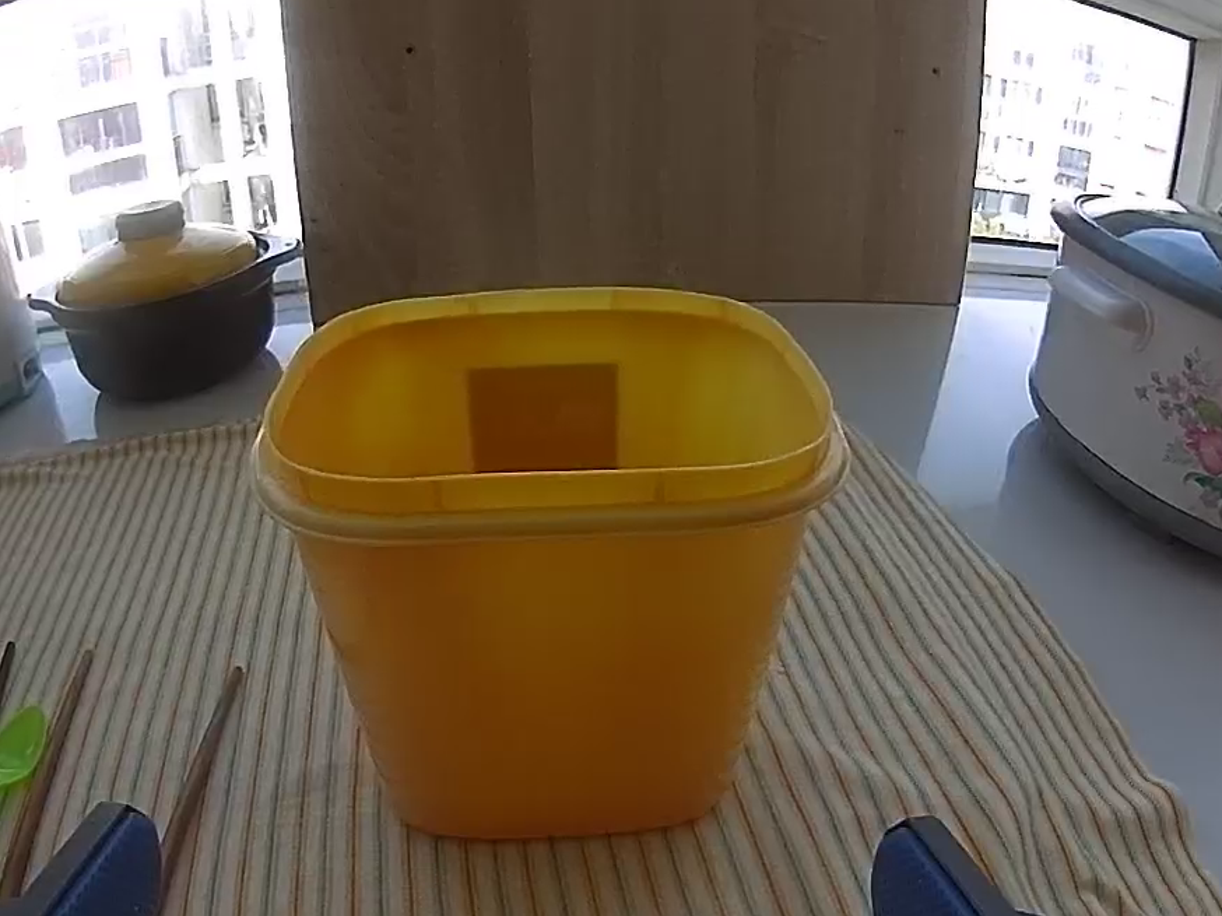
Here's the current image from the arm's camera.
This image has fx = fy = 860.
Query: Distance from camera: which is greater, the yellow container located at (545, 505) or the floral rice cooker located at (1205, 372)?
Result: The floral rice cooker.
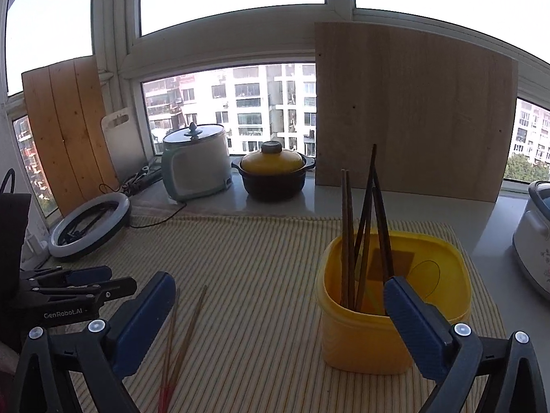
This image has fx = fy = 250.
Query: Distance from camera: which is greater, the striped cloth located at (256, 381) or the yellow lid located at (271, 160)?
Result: The yellow lid.
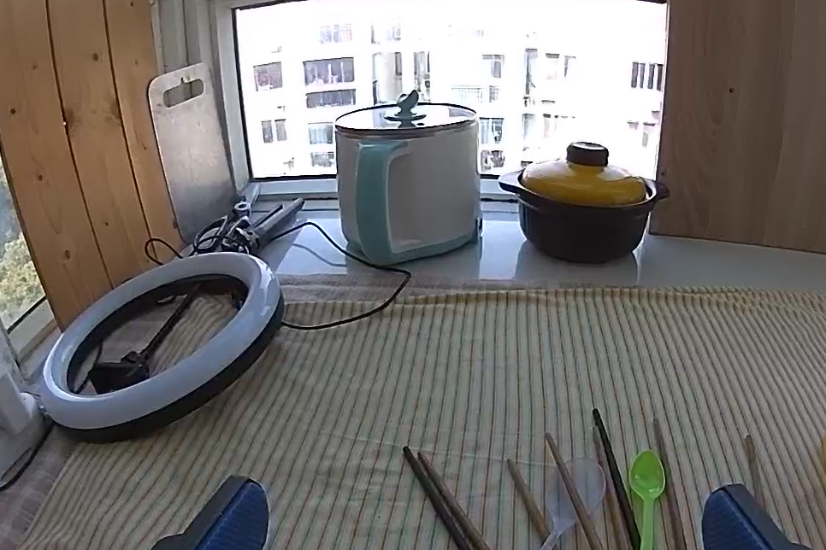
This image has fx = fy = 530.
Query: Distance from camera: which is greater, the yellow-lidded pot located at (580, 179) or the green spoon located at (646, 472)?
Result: The yellow-lidded pot.
